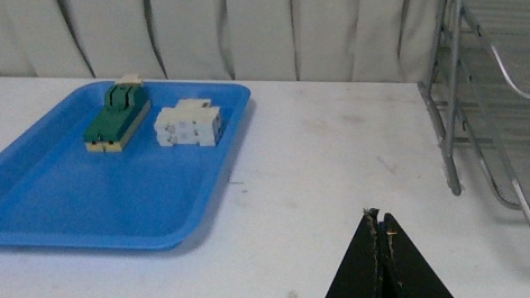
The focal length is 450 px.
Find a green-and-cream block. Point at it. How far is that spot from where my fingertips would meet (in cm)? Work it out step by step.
Where the fingertips would meet: pixel (370, 212), depth ≈ 10.2 cm
Green-and-cream block: pixel (119, 115), depth ≈ 59.7 cm
Ahead = object depth - fingertip depth = 59.7 - 10.2 = 49.5 cm
Right of the fingertips ≈ -29.1 cm
Down from the fingertips ≈ -2.5 cm
Total distance = √(ahead² + right² + down²) = √(49.5² + (-29.1)² + (-2.5)²) = 57.5 cm
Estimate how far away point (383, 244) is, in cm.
8.5
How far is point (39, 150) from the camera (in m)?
0.566
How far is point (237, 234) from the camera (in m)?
0.459
